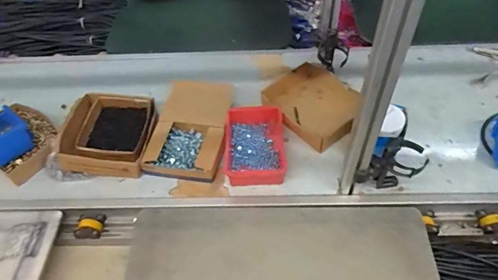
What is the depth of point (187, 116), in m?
0.862
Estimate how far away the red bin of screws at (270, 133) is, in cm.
86.7
